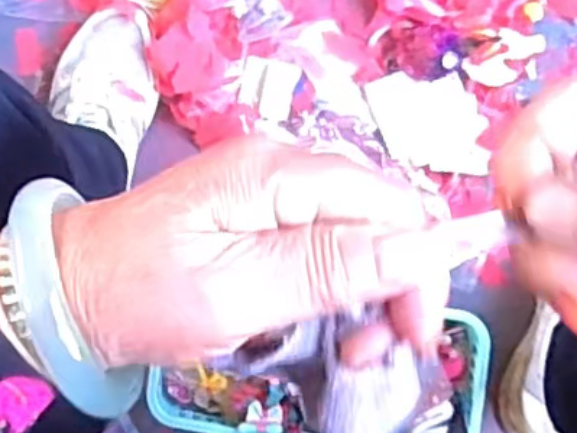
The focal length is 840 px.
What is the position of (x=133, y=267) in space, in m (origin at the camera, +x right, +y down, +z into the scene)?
(-0.041, 0.013, 0.221)

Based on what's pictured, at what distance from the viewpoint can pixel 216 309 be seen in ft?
0.718

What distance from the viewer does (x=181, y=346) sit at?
226mm

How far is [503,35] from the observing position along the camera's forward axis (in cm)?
74.9

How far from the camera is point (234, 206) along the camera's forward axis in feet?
0.736

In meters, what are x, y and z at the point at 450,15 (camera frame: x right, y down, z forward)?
(0.139, -0.179, 0.760)

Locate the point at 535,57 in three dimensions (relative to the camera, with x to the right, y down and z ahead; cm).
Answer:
(20.9, -14.0, 76.0)

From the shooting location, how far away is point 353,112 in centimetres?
74.4

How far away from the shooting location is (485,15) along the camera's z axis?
76.1 centimetres

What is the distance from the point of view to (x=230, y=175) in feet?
0.744

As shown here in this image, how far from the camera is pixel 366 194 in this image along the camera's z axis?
0.232 metres

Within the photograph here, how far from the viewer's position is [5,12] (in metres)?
0.728

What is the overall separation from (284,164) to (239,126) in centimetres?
49.3

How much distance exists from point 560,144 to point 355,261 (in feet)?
0.216
